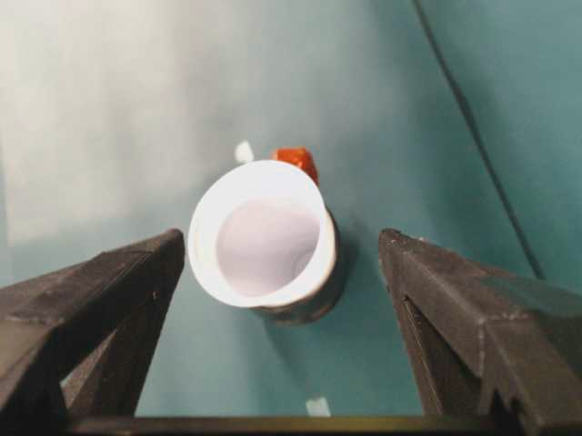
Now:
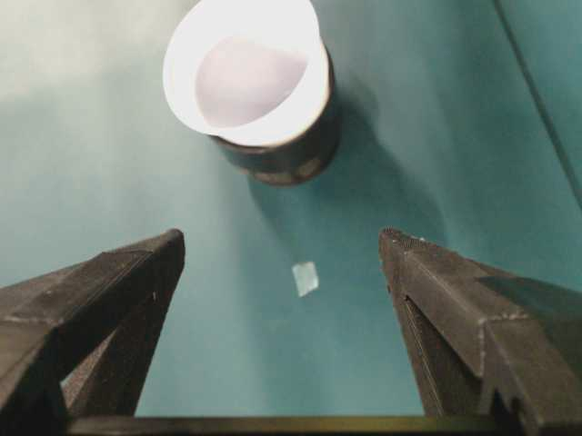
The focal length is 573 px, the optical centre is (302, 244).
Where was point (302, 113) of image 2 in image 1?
[313, 278]
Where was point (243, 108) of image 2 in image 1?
[258, 261]
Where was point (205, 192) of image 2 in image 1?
[225, 329]
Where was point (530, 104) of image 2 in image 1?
[518, 244]
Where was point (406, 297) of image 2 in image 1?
on the gripper
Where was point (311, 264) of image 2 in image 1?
[323, 399]
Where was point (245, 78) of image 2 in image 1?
[259, 234]
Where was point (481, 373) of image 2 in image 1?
on the gripper
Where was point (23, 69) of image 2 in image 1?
[55, 212]
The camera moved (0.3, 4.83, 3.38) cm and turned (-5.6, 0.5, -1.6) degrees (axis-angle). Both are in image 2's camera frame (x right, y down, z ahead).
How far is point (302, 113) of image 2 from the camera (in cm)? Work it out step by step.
In image 1: (313, 278)
Lens distortion: small
Corrected for the turn = (313, 278) rotated by (5.6, -0.5, 1.6) degrees = (308, 222)
Disparity in y = 222 - 113 = 109 px
Pixels from centre = 222 - 244 = -22 px
Depth = (focal length × move down - pixels from centre × move ahead) / disparity = (573 × 4.83 - (-22) × 3.38) / 109 = (2767.59 - (-74.36)) / 109 = 2841.95 / 109 = 26.1 cm
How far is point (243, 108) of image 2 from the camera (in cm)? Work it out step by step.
In image 1: (258, 261)
Lens distortion: small
Corrected for the turn = (258, 261) rotated by (5.6, -0.5, 1.6) degrees = (253, 204)
Disparity in y = 204 - 108 = 96 px
Pixels from centre = 204 - 244 = -40 px
Depth = (focal length × move down - pixels from centre × move ahead) / disparity = (573 × 4.83 - (-40) × 3.38) / 96 = (2767.59 - (-135.2)) / 96 = 2902.79 / 96 = 30.2 cm
